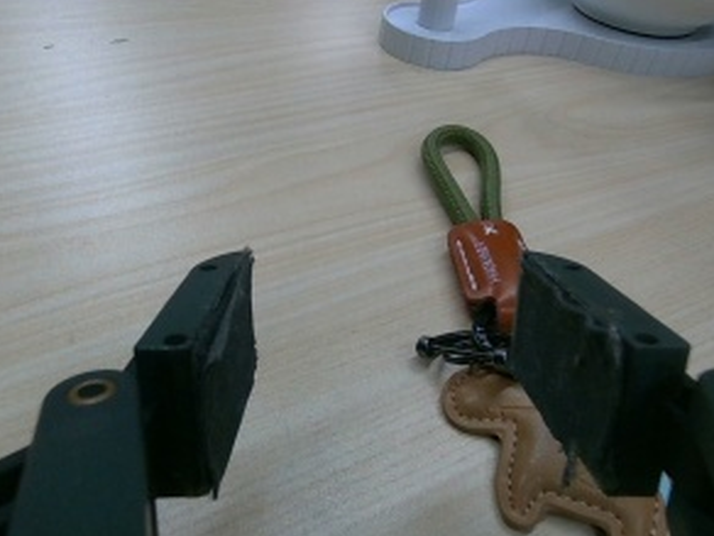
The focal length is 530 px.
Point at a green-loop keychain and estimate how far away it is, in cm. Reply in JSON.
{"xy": [485, 238], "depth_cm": 16.7}
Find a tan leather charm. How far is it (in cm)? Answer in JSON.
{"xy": [487, 405], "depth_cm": 13.2}
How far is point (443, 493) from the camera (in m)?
0.12
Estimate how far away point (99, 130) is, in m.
0.21
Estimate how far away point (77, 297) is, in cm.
14.8
